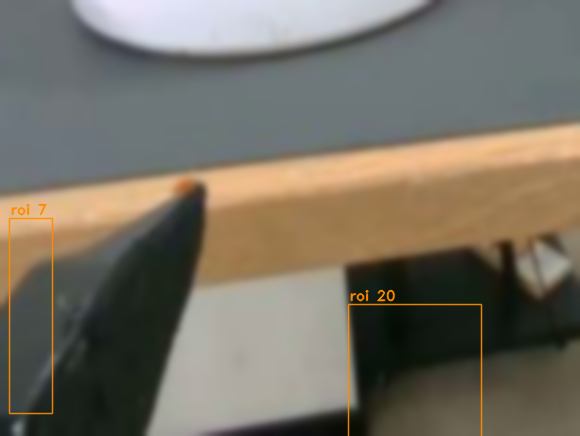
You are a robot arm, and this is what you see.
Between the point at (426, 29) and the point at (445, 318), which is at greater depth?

The point at (445, 318).

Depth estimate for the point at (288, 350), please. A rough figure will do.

1.11 m.

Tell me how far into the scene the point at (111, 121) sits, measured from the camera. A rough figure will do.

0.26 m.

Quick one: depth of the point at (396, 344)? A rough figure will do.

1.21 m.

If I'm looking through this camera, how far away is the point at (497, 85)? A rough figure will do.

0.24 m.

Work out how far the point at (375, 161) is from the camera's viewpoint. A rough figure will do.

0.21 m.

